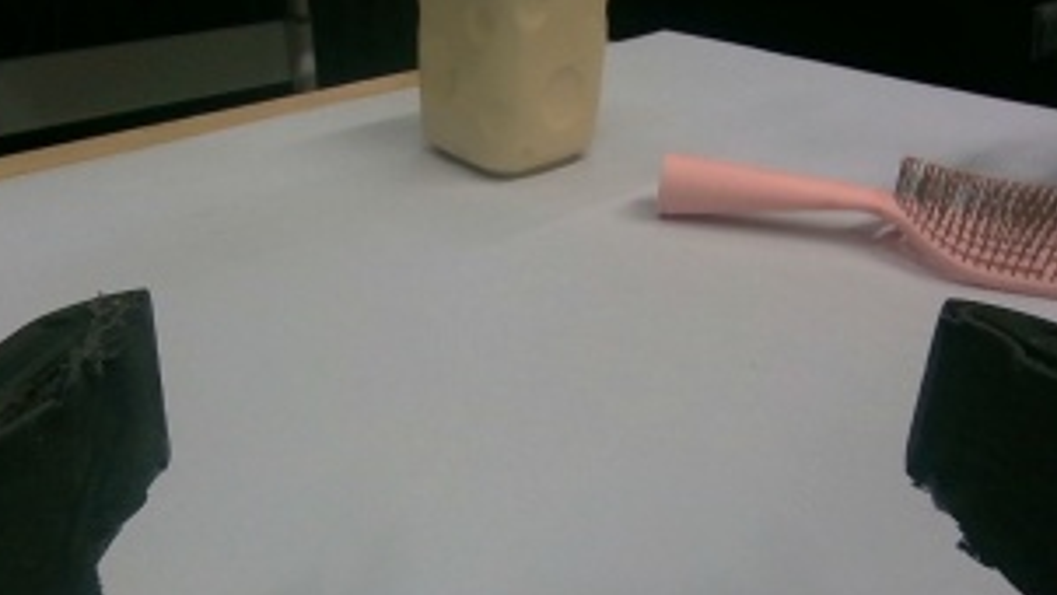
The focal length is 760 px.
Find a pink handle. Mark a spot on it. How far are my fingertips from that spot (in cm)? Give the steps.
Where the fingertips would meet: at (530, 345), depth: about 11.4 cm
Pink handle: at (708, 187), depth: about 35.5 cm
Forward = object depth - fingertip depth = 35.5 - 11.4 = 24.1 cm
Right of the fingertips: about 10.4 cm
Down from the fingertips: about -5.8 cm
Total distance = sqrt(forward^2 + right^2 + down^2) = sqrt(24.1^2 + 10.4^2 + (-5.8)^2) = 26.9 cm
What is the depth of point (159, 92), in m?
1.749
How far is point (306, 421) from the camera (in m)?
0.238
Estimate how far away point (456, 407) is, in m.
0.245
